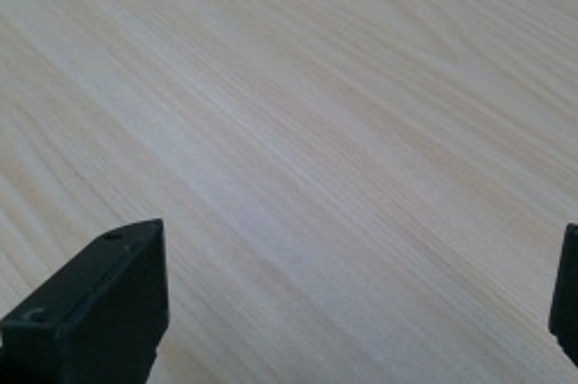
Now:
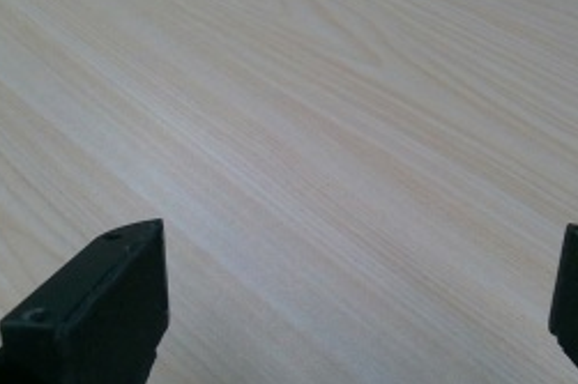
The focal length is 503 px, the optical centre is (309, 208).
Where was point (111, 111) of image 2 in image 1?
[168, 99]
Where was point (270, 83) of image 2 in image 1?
[337, 75]
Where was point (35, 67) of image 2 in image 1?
[87, 46]
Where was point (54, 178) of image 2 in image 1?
[108, 173]
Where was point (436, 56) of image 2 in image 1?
[512, 52]
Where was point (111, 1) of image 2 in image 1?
out of view
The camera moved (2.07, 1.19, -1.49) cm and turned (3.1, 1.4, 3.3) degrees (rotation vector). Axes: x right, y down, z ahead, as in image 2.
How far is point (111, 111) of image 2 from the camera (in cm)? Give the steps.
Same point in image 1: (168, 99)
Lens distortion: small
Without the rotation = (168, 99) rotated by (-3.1, -1.4, -3.3) degrees = (151, 135)
Parallax in x = 151 - 111 = 40 px
Pixels from centre = 151 - 309 = -158 px
Depth = (focal length · move right - pixels from centre · move ahead) / parallax = (503 · 2.07 - (-158) · (-1.49)) / 40 = (1041.21 - 235.42) / 40 = 805.79 / 40 = 20.1 cm
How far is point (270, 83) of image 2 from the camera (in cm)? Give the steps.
Same point in image 1: (337, 75)
Lens distortion: small
Without the rotation = (337, 75) rotated by (-3.1, -1.4, -3.3) degrees = (318, 103)
Parallax in x = 318 - 270 = 48 px
Pixels from centre = 318 - 309 = 9 px
Depth = (focal length · move right - pixels from centre · move ahead) / parallax = (503 · 2.07 - 9 · (-1.49)) / 48 = (1041.21 - (-13.41)) / 48 = 1054.62 / 48 = 22.0 cm
